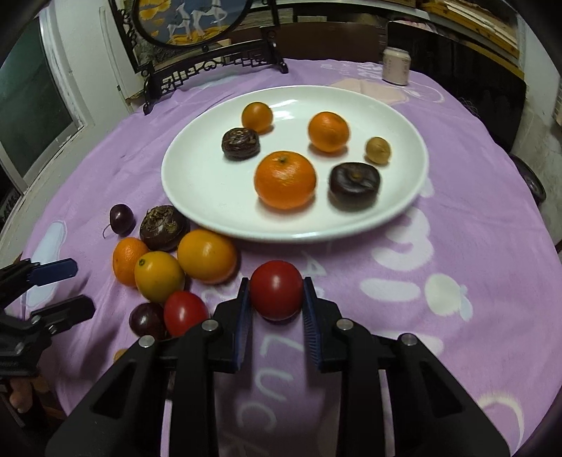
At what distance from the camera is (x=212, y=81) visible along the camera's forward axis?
1.586 feet

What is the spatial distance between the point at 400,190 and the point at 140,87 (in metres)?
1.725

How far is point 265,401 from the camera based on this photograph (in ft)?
0.308

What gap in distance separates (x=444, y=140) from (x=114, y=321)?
41.2cm

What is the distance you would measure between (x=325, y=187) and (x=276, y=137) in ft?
0.316

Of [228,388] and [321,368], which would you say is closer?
[321,368]

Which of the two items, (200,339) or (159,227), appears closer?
(200,339)

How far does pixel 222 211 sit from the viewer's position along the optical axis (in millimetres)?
168

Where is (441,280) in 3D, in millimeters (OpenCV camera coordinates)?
(114, 35, 117)

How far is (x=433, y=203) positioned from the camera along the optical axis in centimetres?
15.5

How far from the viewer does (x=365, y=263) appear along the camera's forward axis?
0.137 metres

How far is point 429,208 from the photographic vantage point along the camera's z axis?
0.152m

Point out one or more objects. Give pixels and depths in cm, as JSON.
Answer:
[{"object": "red tomato", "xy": [276, 294], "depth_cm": 10.4}, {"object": "small pale can", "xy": [396, 65], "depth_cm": 31.9}, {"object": "white plate", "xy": [196, 197], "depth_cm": 17.1}]

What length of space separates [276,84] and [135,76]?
138.4cm

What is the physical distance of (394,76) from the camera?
0.341 metres

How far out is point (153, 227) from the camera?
0.150 m

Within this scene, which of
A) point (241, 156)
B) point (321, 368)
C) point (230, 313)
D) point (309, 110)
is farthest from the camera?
point (309, 110)

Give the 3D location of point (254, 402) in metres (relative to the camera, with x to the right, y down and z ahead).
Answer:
(-0.014, 0.099, 0.094)
